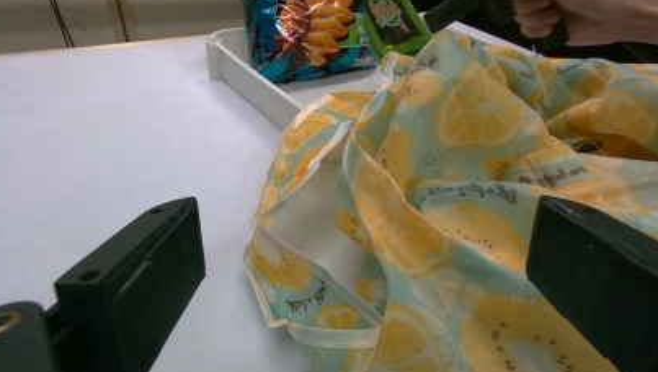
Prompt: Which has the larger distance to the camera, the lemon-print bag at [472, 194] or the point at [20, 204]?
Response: The point at [20, 204], it's more distant.

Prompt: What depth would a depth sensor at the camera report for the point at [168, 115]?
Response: Looks like 30.0 cm.

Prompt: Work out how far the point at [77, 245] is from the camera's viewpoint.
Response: The camera is 19.4 cm from the point at [77, 245].

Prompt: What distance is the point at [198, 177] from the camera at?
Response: Somewhere near 24.6 cm.

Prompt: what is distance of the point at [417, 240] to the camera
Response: Roughly 12.6 cm.

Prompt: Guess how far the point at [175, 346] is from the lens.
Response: About 16.0 cm.

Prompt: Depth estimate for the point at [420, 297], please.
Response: Somewhere near 11.8 cm.

